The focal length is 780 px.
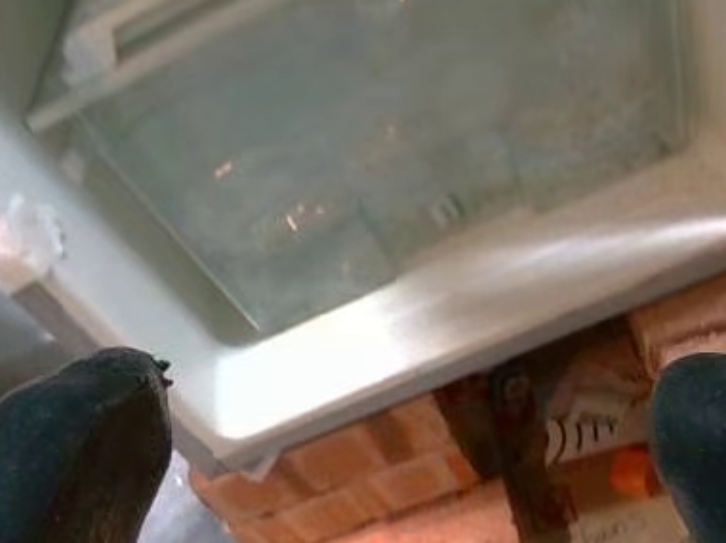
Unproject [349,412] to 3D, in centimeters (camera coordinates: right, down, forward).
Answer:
(-1.0, 9.8, 53.4)

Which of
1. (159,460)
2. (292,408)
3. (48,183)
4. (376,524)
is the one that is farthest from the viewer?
(376,524)

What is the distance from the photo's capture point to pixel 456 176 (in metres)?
0.540

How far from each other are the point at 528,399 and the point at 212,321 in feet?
1.059

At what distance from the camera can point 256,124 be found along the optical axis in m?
0.489

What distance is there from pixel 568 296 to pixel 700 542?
0.424m

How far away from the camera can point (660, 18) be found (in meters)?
0.491

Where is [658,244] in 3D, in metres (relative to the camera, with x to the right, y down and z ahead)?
(0.188, -0.016, 0.499)

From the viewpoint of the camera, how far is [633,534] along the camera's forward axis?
23.99 inches

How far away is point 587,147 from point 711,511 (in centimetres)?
48.0

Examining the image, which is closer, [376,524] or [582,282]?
[582,282]

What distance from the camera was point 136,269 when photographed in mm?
514

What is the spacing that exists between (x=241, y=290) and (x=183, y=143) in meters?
0.122

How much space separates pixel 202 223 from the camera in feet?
1.730

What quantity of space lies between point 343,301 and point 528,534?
24.5cm

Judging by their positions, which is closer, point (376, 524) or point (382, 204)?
point (382, 204)

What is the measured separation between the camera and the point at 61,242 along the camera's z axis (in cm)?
44.6

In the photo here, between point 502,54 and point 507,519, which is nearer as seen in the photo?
point 502,54

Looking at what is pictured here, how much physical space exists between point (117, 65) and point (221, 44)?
6.0cm

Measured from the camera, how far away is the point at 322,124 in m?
0.498

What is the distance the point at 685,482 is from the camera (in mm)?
90

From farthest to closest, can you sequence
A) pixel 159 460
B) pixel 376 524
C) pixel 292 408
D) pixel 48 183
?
1. pixel 376 524
2. pixel 292 408
3. pixel 48 183
4. pixel 159 460

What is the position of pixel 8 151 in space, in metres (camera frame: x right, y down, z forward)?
(-0.193, -0.064, 0.432)
